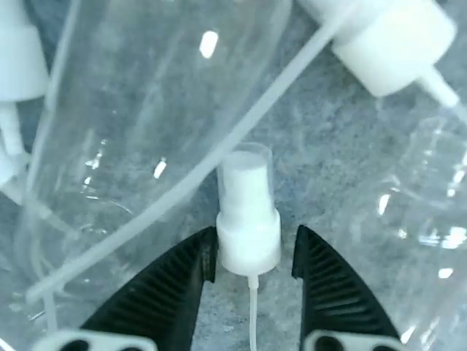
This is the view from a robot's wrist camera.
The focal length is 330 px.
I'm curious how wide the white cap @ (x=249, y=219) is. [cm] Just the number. 1.9
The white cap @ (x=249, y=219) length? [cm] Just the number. 4.5
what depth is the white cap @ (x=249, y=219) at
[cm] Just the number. 10.6
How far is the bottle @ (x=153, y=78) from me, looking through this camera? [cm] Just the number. 10.0
